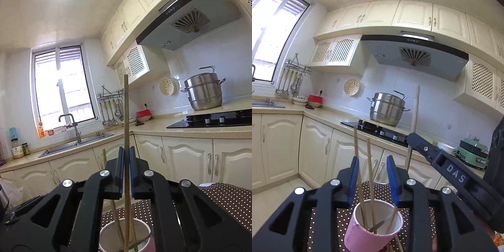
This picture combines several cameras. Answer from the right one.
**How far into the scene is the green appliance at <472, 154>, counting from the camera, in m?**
0.661 m

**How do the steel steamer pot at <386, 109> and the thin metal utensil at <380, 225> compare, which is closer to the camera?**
the thin metal utensil

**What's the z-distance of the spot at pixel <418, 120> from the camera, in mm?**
1184 mm

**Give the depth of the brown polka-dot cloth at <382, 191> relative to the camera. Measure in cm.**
36.7 cm

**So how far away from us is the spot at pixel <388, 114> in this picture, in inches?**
36.6 in

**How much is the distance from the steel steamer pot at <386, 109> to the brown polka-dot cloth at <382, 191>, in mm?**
656 mm

